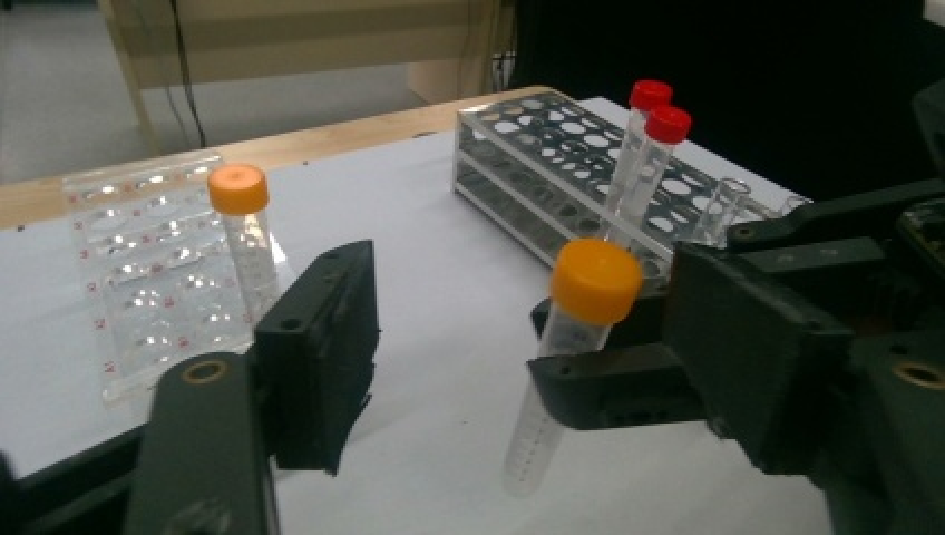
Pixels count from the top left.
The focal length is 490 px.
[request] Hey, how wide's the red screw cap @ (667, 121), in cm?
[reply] 2
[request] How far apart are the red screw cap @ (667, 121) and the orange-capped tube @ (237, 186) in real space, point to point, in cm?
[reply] 20
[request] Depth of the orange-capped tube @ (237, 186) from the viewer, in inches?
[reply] 7
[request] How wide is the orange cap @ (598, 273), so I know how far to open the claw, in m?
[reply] 0.02
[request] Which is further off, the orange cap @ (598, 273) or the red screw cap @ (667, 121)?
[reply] red screw cap
